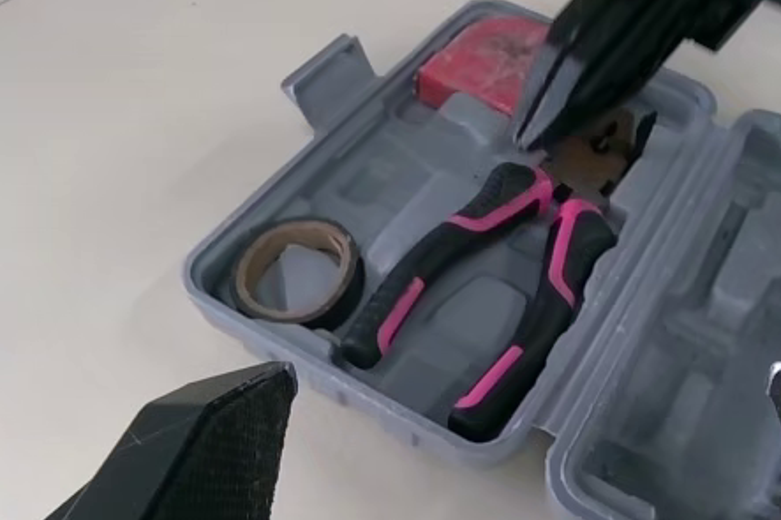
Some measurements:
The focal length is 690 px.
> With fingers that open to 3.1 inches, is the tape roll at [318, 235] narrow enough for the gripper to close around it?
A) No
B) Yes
B
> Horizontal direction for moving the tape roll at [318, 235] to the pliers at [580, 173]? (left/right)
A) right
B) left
A
